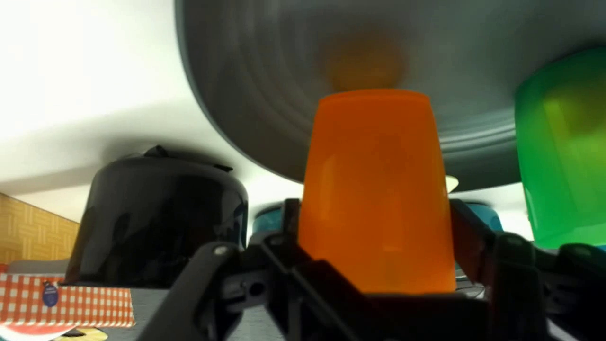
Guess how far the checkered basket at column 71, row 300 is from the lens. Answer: Roughly 32.6 cm
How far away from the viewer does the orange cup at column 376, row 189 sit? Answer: Roughly 13.4 cm
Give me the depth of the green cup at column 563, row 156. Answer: Roughly 14.9 cm
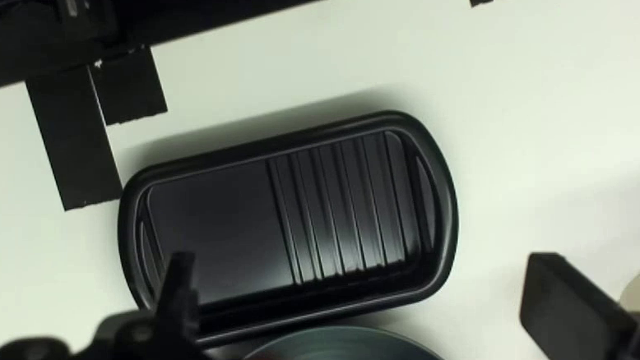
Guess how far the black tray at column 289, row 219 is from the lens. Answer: Roughly 47.7 cm
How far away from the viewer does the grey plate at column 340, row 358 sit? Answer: Roughly 50.7 cm
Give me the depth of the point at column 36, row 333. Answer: Roughly 47.5 cm
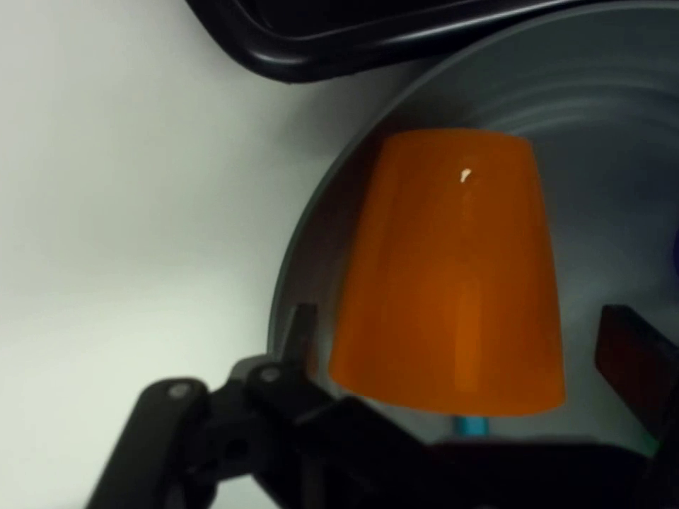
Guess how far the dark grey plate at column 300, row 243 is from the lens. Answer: Roughly 17.2 cm
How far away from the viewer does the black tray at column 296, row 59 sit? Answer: Roughly 17.0 cm
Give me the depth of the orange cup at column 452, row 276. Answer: Roughly 14.4 cm
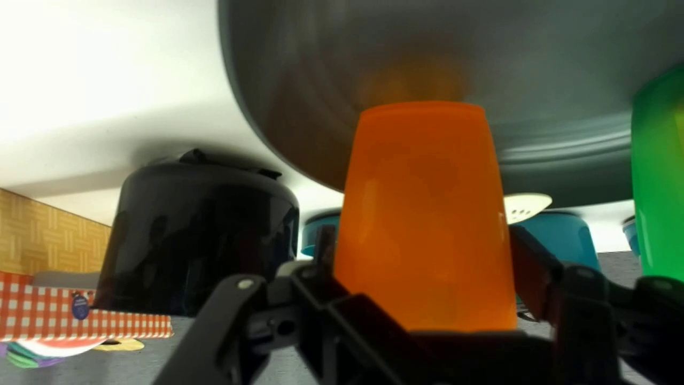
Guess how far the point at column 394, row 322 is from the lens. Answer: Roughly 9.2 cm
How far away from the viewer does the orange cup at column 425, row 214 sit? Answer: Roughly 13.6 cm
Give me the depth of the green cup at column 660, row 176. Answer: Roughly 14.7 cm
